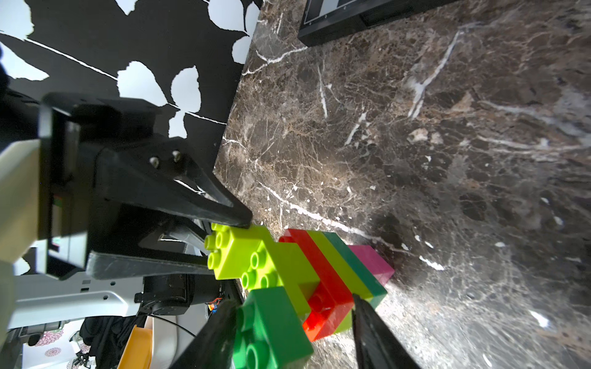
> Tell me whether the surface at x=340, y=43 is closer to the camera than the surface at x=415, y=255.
no
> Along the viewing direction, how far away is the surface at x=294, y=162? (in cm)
31.8 cm
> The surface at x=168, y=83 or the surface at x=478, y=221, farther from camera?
the surface at x=168, y=83
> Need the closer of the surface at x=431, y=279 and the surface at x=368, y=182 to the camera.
the surface at x=431, y=279
